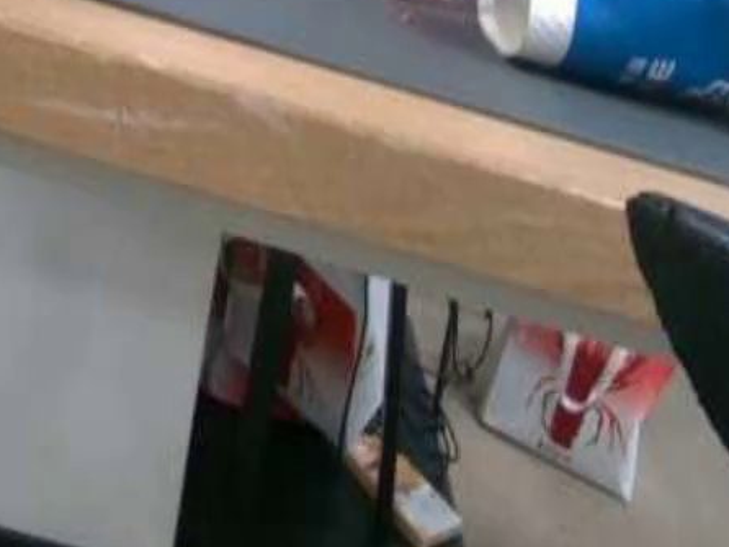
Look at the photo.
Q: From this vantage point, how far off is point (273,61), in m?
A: Roughly 0.197 m from the viewpoint.
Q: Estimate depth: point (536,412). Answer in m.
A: Looks like 1.590 m.
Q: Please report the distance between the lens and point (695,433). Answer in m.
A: 1.901 m, roughly.
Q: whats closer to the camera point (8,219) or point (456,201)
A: Point (456,201) is nearer.
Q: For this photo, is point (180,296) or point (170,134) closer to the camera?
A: Looks like point (170,134).
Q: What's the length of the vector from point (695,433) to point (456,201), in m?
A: 1.867 m or so.
